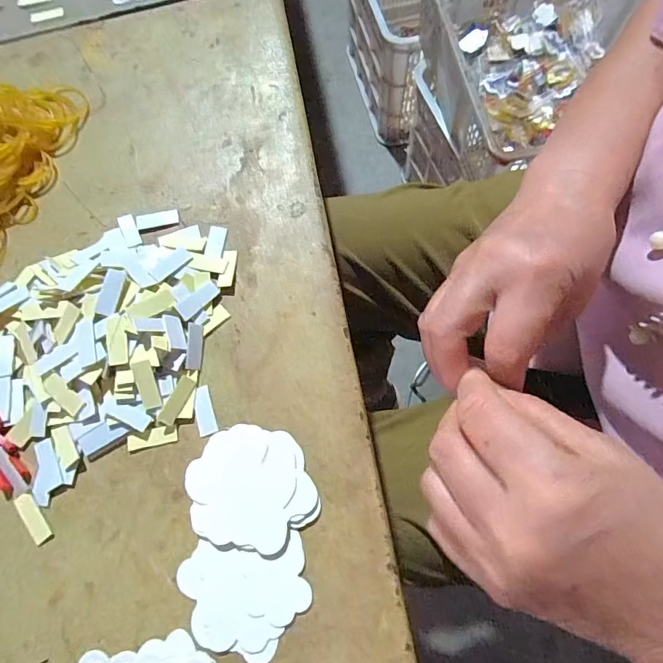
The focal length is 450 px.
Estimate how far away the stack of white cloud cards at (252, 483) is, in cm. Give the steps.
Edge pixels: (185, 490), (317, 490)
True size ≈ 7.1 cm
Size in the image = 317 − 185 = 132 px
Distance = focal length × true size ÷ size in the image = 450 × 7.1 ÷ 132 = 24.2 cm
